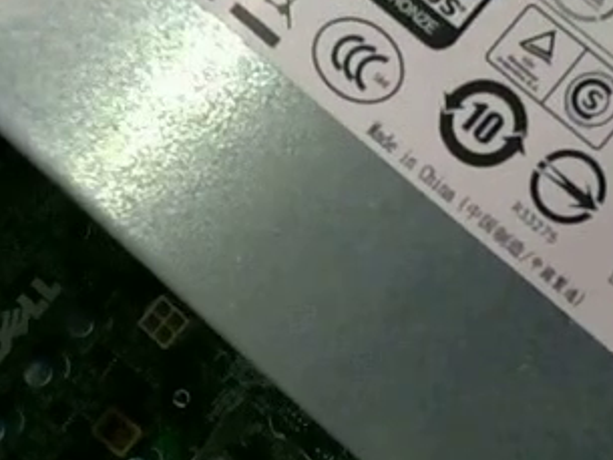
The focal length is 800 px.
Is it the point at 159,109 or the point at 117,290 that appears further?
the point at 117,290

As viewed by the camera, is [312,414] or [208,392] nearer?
[312,414]

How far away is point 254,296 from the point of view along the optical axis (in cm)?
6.5

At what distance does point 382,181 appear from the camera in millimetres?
63

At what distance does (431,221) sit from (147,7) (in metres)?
0.03

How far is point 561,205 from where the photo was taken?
6.0cm

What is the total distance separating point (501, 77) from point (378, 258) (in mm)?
17

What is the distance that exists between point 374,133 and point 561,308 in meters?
0.02

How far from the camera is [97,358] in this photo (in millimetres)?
217

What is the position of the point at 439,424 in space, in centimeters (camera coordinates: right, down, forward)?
(1.0, 1.5, 6.2)

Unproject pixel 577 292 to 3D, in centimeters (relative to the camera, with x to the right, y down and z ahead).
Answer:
(2.1, 0.5, 6.0)

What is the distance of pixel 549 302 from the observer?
0.06 meters

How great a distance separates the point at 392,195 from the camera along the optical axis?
6.3 centimetres

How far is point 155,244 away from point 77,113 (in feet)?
0.04

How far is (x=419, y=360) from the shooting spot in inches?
2.46

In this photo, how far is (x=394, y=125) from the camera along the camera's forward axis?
2.48 inches

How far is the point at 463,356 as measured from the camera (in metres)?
0.06

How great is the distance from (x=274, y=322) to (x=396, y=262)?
1.1 cm

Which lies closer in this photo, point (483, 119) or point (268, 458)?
point (483, 119)

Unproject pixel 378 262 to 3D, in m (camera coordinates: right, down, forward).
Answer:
(0.006, 0.003, 0.063)

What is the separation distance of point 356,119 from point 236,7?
14mm
